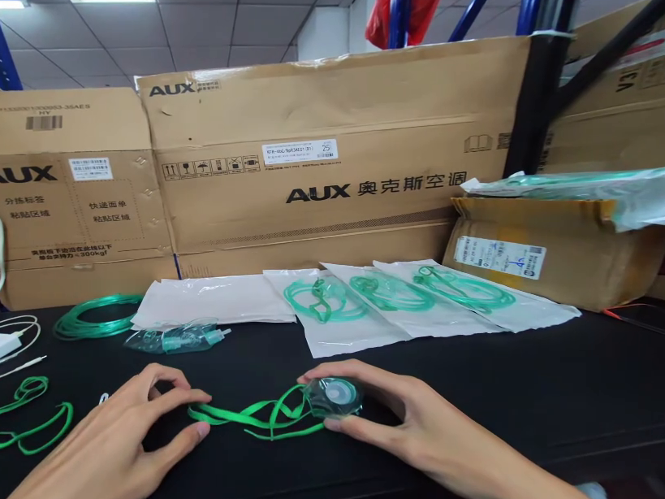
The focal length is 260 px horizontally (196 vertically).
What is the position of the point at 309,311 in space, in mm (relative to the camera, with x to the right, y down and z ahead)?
(-39, 130, 432)

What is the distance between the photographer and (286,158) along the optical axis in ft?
1.52

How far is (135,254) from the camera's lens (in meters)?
0.41

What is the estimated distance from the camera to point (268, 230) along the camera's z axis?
495mm

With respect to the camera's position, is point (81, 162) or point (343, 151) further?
point (343, 151)

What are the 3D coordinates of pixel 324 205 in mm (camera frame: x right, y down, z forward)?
(-17, -116, 524)

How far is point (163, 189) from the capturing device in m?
0.40

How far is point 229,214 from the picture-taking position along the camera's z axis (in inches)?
17.96

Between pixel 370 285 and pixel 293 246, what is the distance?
6.72 inches

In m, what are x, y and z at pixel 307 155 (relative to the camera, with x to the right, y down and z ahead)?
(-0.045, -0.234, 0.479)

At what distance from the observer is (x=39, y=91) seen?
290 millimetres

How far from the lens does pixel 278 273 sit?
21.19 inches

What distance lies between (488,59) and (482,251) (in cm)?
46.4

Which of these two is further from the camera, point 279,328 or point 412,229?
point 412,229

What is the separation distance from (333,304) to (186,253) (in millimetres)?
302

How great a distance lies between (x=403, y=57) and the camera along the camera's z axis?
0.50m

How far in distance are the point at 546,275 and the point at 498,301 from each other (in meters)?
0.10

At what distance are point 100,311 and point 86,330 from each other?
8.5cm

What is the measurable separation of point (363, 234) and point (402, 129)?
27.2cm

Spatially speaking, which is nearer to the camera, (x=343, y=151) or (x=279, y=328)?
(x=279, y=328)

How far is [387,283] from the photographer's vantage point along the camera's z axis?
0.56 metres
